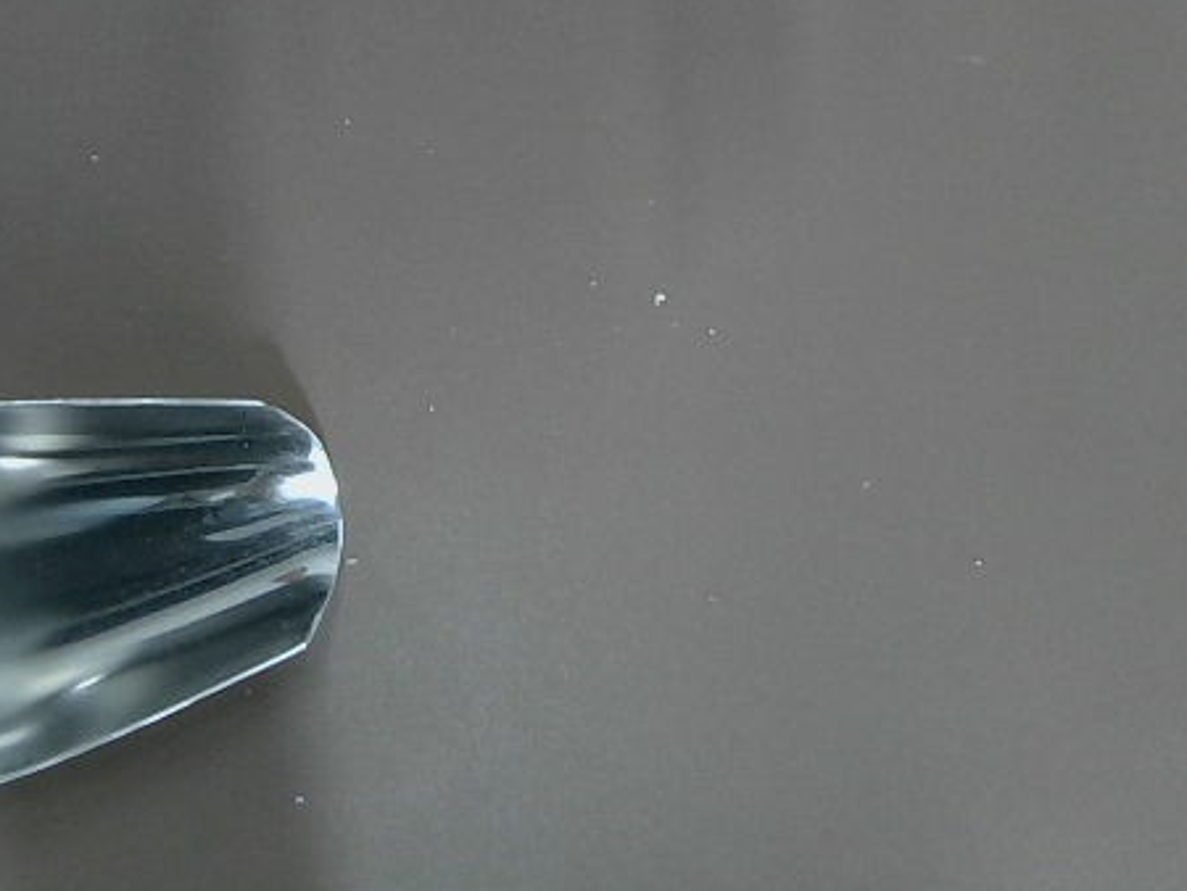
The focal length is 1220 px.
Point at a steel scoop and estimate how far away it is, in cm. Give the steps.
Pixel: (35, 583)
Opposite edges: (11, 403), (62, 760)
Span in pixels = √((62 - 11)² + (760 - 403)²) = 361 px
Physical span ≈ 9.3 cm
Depth = focal length · physical span / span in pixels = 1220 · 9.3 / 361 = 31.4 cm
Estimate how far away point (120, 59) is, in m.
0.33
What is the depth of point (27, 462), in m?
0.31
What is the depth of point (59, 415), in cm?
30.8
